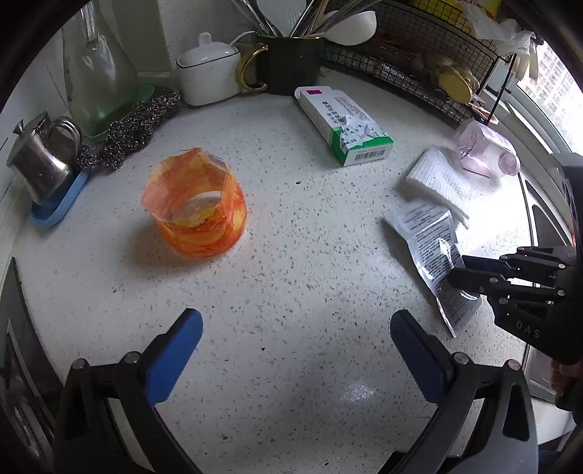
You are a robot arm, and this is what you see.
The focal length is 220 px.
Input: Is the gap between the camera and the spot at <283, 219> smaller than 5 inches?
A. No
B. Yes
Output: A
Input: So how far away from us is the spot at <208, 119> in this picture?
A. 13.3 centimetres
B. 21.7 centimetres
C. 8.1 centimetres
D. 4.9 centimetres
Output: B
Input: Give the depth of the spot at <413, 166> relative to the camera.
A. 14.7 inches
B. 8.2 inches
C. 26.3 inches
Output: B
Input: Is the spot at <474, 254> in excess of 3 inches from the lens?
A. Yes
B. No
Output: A
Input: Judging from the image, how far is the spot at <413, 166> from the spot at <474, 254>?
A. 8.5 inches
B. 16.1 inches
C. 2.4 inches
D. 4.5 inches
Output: D
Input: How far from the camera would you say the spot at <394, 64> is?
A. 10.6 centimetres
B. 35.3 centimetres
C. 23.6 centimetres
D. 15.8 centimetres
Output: C
